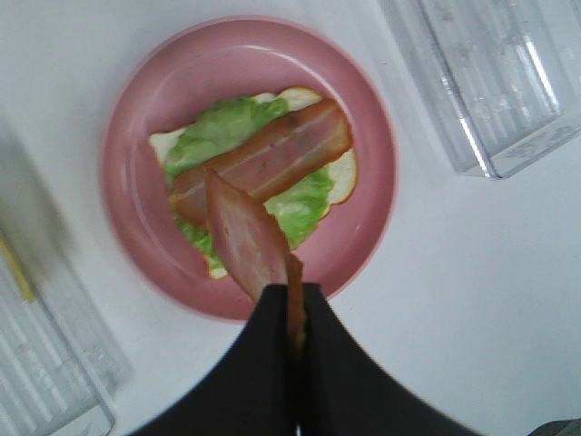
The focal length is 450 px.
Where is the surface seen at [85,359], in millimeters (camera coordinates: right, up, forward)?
(-139, -110, 309)

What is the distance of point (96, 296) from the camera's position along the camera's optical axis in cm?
31.2

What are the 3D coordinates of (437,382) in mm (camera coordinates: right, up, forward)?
(122, -153, 373)

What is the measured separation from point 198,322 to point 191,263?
44 millimetres

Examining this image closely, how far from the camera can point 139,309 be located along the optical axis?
0.32 metres

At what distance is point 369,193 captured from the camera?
0.35 metres

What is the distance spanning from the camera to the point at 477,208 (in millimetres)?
385

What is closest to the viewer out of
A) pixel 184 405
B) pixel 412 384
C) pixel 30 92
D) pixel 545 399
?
pixel 184 405

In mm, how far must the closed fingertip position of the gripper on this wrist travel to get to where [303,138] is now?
203

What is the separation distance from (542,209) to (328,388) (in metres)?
0.40

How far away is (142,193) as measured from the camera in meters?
0.31

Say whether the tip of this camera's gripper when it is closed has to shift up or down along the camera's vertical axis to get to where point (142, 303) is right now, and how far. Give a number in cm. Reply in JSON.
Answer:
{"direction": "down", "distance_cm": 4.3}

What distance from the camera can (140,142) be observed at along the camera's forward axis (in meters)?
0.31

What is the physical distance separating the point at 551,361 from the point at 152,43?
42.5 centimetres

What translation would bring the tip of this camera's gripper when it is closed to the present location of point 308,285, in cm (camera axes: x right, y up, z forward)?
(0.5, 0.9, -0.6)

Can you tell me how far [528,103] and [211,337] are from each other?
0.33 meters

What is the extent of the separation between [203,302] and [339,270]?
10.1 centimetres

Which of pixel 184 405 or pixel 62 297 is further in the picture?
pixel 62 297

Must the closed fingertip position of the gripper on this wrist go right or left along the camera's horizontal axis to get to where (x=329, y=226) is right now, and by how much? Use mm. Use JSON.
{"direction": "right", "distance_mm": 32}

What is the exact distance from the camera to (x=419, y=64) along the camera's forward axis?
372mm

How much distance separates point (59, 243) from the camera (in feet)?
1.01

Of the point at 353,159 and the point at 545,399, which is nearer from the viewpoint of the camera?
the point at 353,159

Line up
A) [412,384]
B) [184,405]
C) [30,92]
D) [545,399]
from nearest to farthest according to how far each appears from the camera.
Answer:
[184,405]
[30,92]
[412,384]
[545,399]

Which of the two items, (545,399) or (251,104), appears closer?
(251,104)

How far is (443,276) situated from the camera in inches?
14.81

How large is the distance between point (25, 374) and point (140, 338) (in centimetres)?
7.4

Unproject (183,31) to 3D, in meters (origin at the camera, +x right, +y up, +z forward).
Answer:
(-0.069, 0.110, 0.297)
